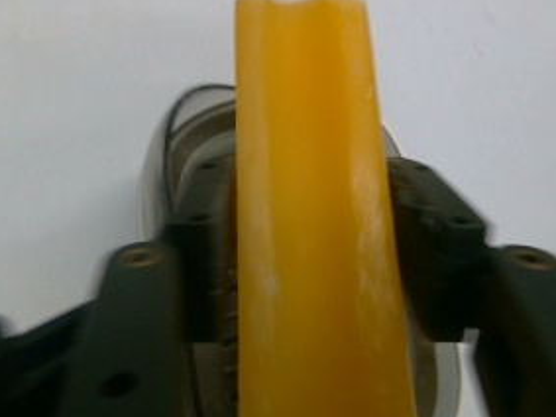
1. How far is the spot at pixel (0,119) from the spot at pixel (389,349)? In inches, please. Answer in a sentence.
In the real scene, the spot at pixel (0,119) and the spot at pixel (389,349) are separated by 6.6 inches, point to point.
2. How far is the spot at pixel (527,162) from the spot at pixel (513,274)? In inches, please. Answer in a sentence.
In the real scene, the spot at pixel (527,162) and the spot at pixel (513,274) are separated by 7.2 inches, point to point.
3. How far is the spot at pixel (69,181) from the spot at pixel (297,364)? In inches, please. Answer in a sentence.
In the real scene, the spot at pixel (69,181) and the spot at pixel (297,364) are separated by 5.2 inches, point to point.
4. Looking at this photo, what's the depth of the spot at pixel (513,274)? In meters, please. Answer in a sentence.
The distance from the camera to the spot at pixel (513,274) is 0.070 meters.
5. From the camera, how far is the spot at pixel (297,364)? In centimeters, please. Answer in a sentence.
From the viewpoint of this photo, the spot at pixel (297,364) is 6.8 centimeters away.
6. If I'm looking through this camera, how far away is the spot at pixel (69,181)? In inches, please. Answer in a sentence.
Along the camera's viewing axis, the spot at pixel (69,181) is 6.5 inches out.
